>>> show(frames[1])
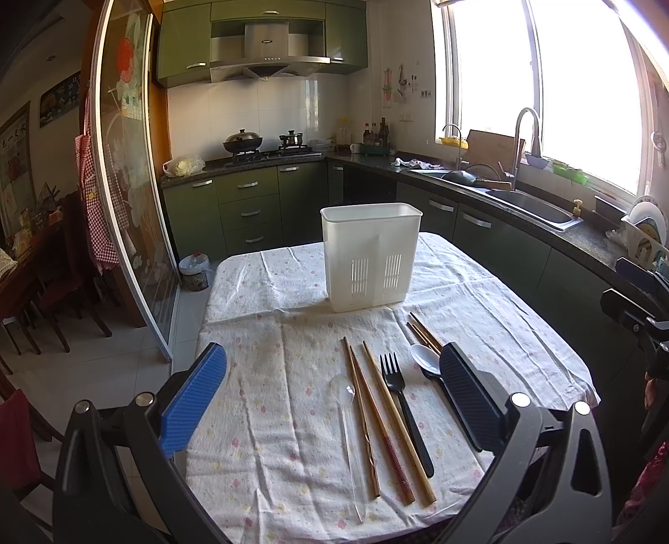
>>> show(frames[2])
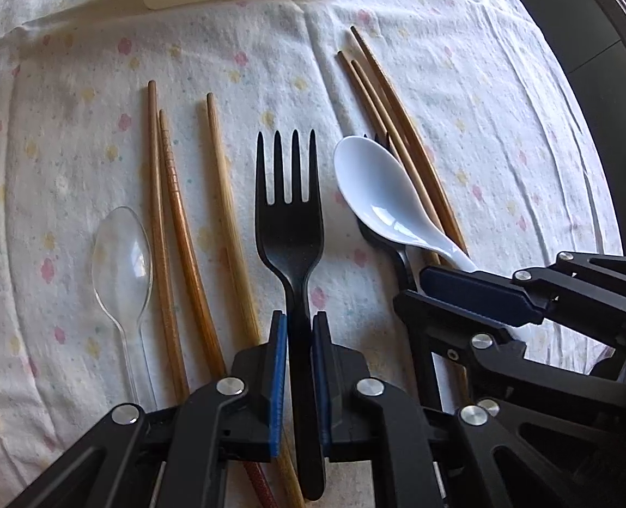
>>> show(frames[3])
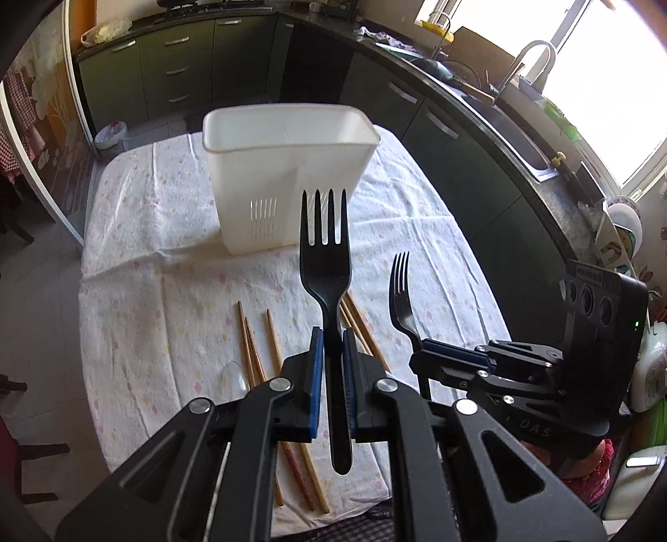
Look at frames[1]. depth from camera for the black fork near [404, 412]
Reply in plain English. The distance between the lens and the black fork near [404, 412] is 0.25 meters.
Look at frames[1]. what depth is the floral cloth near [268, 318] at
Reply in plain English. The floral cloth near [268, 318] lies at roughly 0.40 meters from the camera.
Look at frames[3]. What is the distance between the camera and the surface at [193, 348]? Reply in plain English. Measured from the camera, the surface at [193, 348] is 0.23 meters away.
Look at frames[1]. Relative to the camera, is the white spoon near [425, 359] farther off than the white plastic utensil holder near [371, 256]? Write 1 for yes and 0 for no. 0
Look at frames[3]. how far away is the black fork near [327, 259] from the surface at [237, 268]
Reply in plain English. The distance from the surface at [237, 268] to the black fork near [327, 259] is 0.18 meters.
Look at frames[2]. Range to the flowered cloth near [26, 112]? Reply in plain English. Seen from the camera, the flowered cloth near [26, 112] lies at a depth of 0.12 meters.
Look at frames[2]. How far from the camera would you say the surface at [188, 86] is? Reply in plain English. The surface at [188, 86] has a depth from the camera of 0.14 meters.
